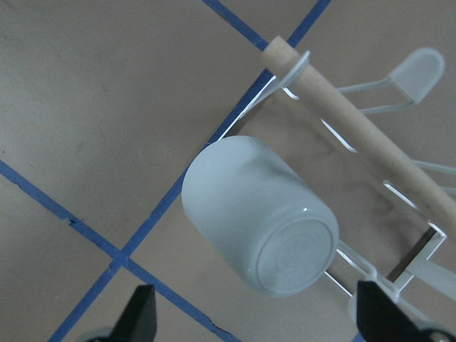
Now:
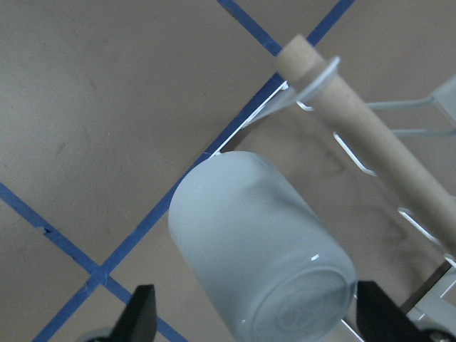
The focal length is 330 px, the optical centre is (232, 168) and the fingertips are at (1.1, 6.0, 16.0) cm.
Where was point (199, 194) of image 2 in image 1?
[207, 172]
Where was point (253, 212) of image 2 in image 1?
[252, 181]
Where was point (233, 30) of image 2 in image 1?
[225, 32]
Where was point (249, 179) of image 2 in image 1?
[247, 156]
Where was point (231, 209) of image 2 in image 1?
[234, 181]
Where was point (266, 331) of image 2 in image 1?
[268, 272]
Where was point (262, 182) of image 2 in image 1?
[258, 158]
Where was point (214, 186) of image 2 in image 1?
[220, 164]
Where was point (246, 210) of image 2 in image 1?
[246, 180]
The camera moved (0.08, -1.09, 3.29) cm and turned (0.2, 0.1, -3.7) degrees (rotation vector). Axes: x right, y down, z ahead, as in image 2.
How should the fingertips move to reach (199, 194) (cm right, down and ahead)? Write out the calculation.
Same point in image 1: (207, 172)
Lens distortion: small
With the camera's turn undone = (207, 172) rotated by (-0.2, -0.1, 3.7) degrees = (206, 172)
Parallax in y = 172 - 194 = -22 px
Pixels from centre = 172 - 168 = 4 px
Depth = (focal length · move down - pixels from centre · move ahead) / parallax = (330 · (-1.09) - 4 · 3.29) / (-22) = (-359.7 - 13.16) / (-22) = -372.86 / (-22) = 16.9 cm
Right of the camera = (x - centre x) · depth / focal length = (199 - 232) · 16.9 / 330 = -1.7 cm
Down from the camera = (y - centre y) · depth / focal length = (194 - 168) · 16.9 / 330 = 1.3 cm
From the fingertips = (right, down, depth) - fingertips = (-1.7, 1.3, 16.9) - (1.1, 6.0, 16.0) = (-2.8, -4.7, 0.9) cm
Would the fingertips close on that exact spot? no
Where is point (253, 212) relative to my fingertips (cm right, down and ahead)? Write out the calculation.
Same point in image 1: (252, 181)
Lens distortion: small
With the camera's turn undone = (252, 181) rotated by (-0.2, -0.1, 3.7) degrees = (251, 183)
Parallax in y = 183 - 212 = -29 px
Pixels from centre = 183 - 168 = 15 px
Depth = (focal length · move down - pixels from centre · move ahead) / parallax = (330 · (-1.09) - 15 · 3.29) / (-29) = (-359.7 - 49.35) / (-29) = -409.05 / (-29) = 14.1 cm
Right of the camera = (x - centre x) · depth / focal length = (253 - 232) · 14.1 / 330 = 0.9 cm
Down from the camera = (y - centre y) · depth / focal length = (212 - 168) · 14.1 / 330 = 1.9 cm
From the fingertips = (right, down, depth) - fingertips = (0.9, 1.9, 14.1) - (1.1, 6.0, 16.0) = (-0.2, -4.1, -1.9) cm
Would the fingertips close on that exact spot? no
